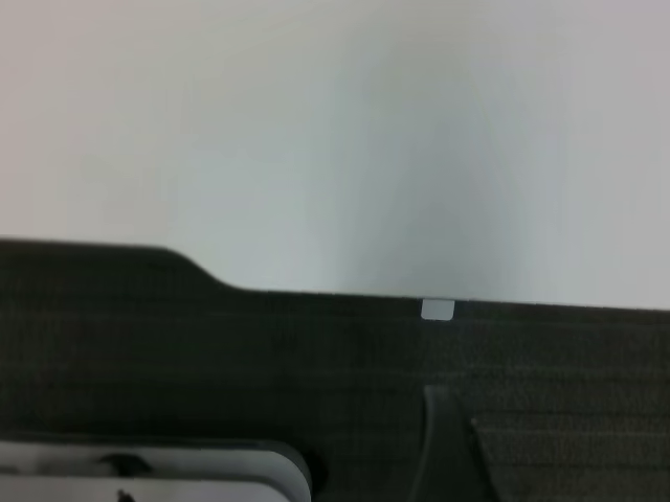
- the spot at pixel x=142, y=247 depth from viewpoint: 0.43 meters
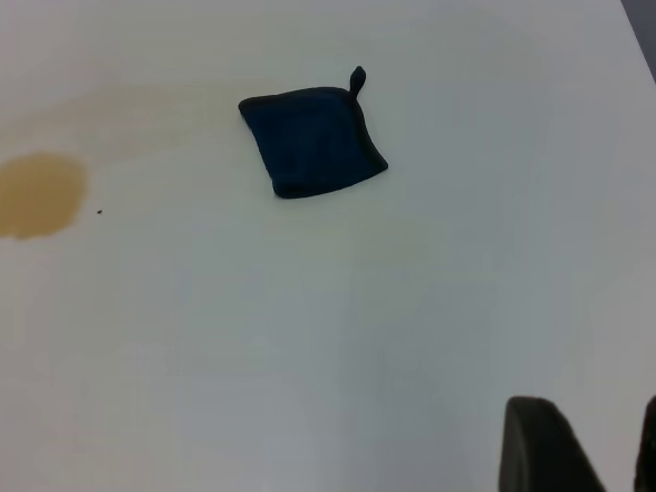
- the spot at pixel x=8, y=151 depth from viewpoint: 0.62 meters
